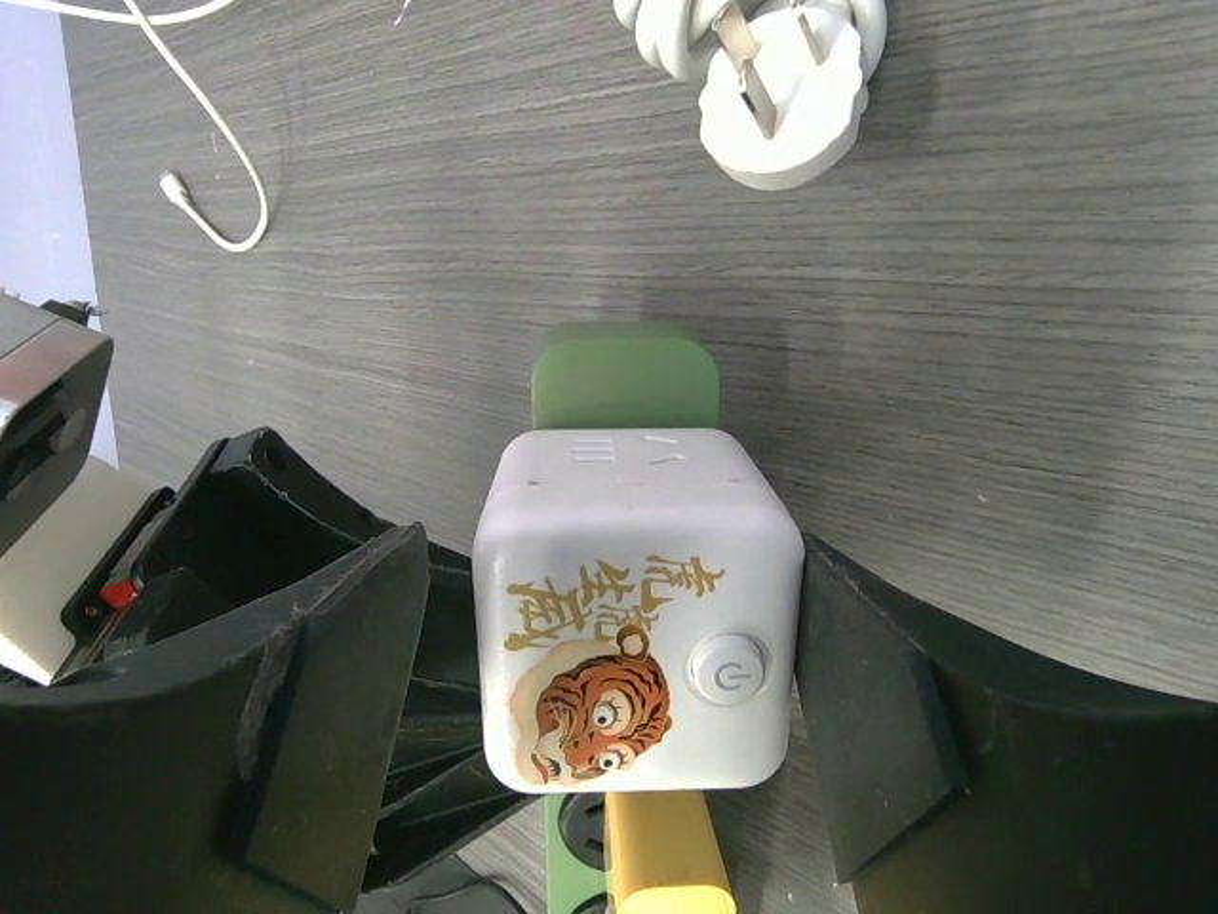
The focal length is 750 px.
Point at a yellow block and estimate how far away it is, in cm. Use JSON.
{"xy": [667, 865], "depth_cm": 19.8}
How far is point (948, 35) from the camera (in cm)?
16.1
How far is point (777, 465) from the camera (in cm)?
20.8
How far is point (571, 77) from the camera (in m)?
0.23
